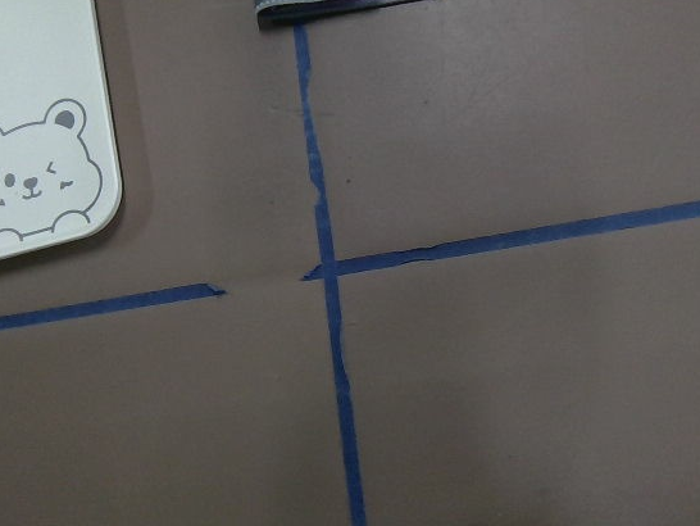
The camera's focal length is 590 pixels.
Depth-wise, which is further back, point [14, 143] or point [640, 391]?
Point [14, 143]
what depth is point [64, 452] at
42 centimetres
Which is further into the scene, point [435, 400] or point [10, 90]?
Point [10, 90]
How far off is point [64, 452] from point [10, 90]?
27 centimetres
